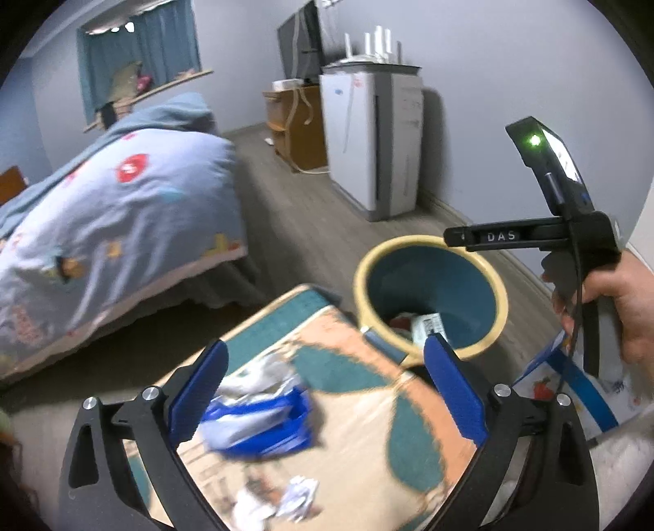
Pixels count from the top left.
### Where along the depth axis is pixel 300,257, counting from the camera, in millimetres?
853 mm

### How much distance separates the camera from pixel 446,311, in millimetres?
529 mm

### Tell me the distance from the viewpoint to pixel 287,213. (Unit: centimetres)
106.3 cm

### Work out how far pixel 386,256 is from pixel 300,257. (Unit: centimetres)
44.6 cm

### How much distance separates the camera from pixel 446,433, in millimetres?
239 mm

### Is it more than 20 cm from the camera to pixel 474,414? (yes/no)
no

